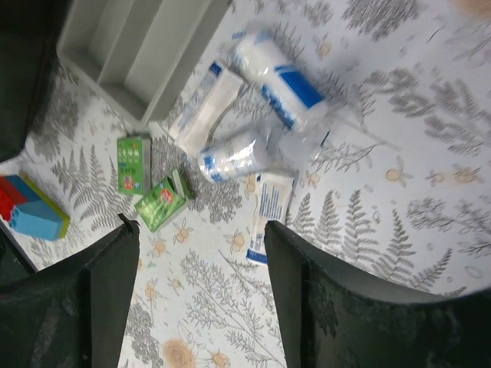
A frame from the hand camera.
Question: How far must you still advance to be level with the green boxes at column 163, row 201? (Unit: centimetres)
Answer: 11.5cm

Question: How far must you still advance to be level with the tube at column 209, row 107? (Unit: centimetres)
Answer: 16.0cm

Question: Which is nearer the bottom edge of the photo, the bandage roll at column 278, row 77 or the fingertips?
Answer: The fingertips

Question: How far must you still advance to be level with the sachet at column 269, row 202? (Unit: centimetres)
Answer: 8.8cm

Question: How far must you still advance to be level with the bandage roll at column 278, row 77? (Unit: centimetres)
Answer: 13.5cm

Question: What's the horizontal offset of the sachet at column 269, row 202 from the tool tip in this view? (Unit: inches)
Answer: 2.2in to the right

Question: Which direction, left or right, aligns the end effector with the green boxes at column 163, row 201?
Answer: Left

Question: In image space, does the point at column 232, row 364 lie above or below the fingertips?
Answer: Below

